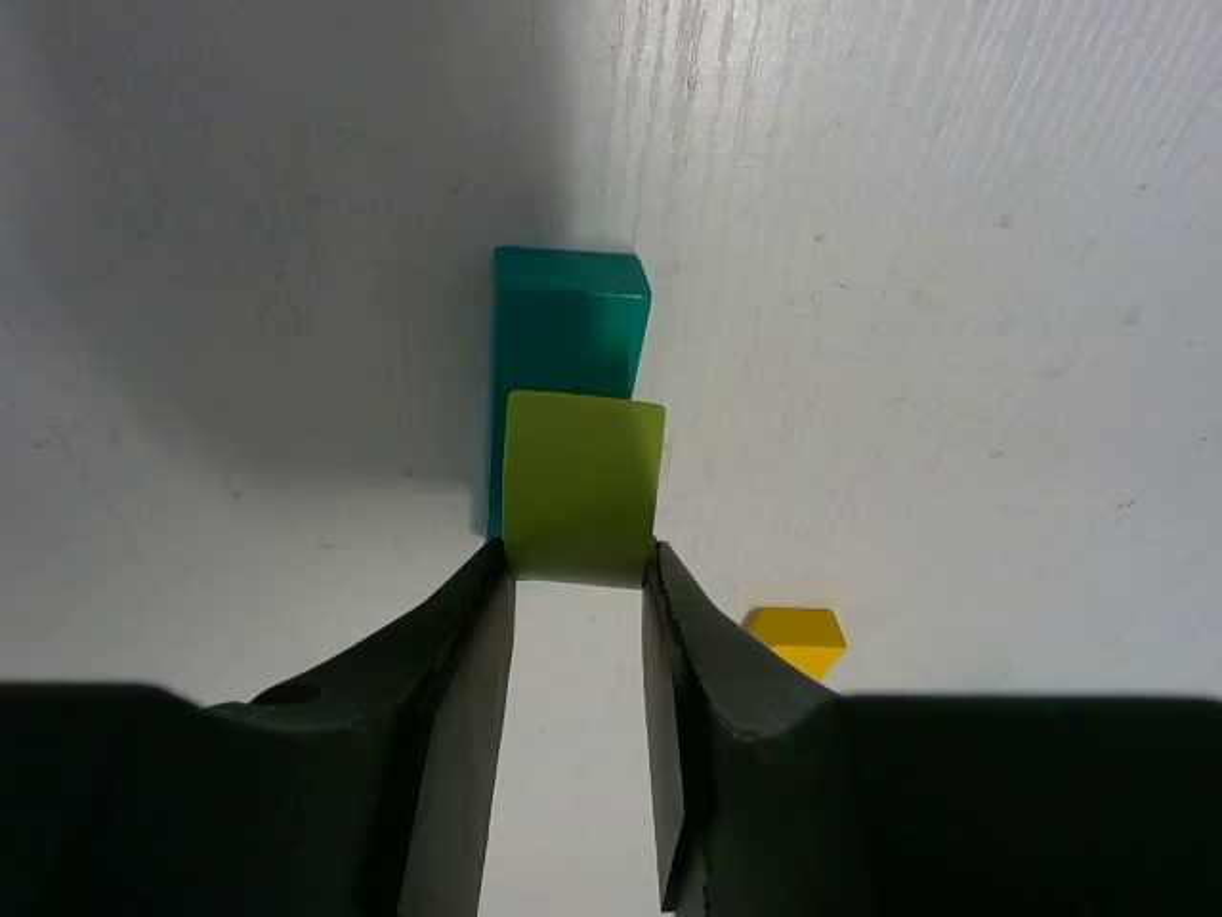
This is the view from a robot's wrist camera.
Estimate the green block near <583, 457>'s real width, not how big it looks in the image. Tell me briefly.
About 1.0 inches.
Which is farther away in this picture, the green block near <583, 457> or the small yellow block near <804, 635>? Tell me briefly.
The small yellow block is the farther one.
